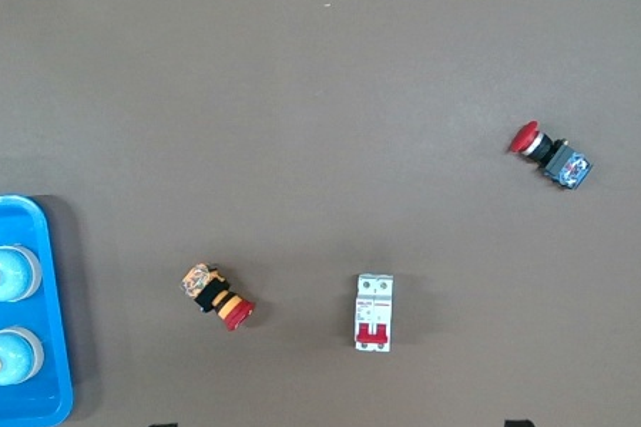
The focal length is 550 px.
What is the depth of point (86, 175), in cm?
61.2
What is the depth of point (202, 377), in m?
0.630
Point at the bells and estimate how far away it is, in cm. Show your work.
Pixel: (7, 273)
Edge pixels: (7, 246), (7, 302)
Apparent size = 302 - 246 = 56 px
Actual size: about 6.1 cm
Depth = focal length * actual size / apparent size = 550 * 6.1 / 56 = 59.9 cm
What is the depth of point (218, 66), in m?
0.593
